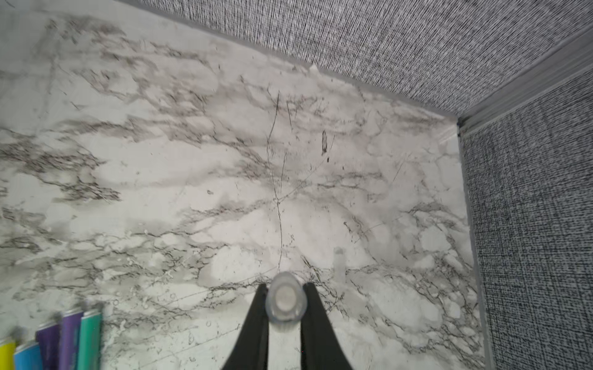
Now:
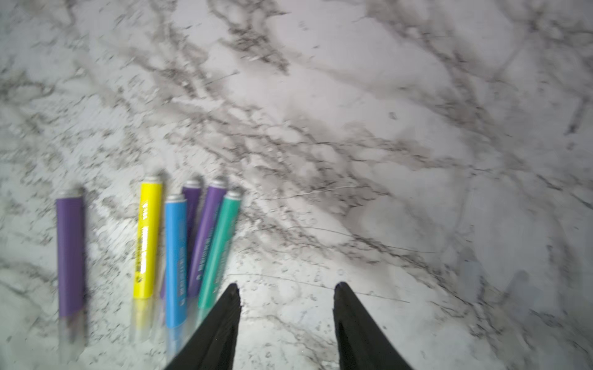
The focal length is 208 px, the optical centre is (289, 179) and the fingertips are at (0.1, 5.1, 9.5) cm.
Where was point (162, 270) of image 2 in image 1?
out of view
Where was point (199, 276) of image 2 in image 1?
out of view
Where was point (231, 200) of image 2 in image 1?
[88, 319]
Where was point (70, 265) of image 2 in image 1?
out of view
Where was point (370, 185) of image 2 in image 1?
[209, 245]
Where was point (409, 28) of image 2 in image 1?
[201, 136]
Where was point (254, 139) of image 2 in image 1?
[103, 258]
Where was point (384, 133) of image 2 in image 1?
[208, 206]
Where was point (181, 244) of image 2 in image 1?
out of view
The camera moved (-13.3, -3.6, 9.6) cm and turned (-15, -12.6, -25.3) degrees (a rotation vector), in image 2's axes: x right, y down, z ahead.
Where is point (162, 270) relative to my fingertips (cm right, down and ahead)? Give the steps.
In image 1: out of view, so can't triangulate
Depth ≈ 19.0 cm
Right of the camera ≈ -11.6 cm
Down from the camera ≈ 7.8 cm
Offset = (right, down, depth) - fingertips = (-11.6, 7.8, 19.0) - (0.1, 5.1, 9.5) = (-11.7, 2.7, 9.5) cm
Would closing now pinch that exact spot? no
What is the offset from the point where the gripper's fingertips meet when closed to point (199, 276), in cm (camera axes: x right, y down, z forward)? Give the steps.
In image 1: out of view, so can't triangulate
Depth ≈ 18.4 cm
Right of the camera ≈ -7.9 cm
Down from the camera ≈ 8.1 cm
Offset = (right, down, depth) - fingertips = (-7.9, 8.1, 18.4) - (0.1, 5.1, 9.5) = (-8.0, 3.0, 8.9) cm
Would closing now pinch that exact spot? no
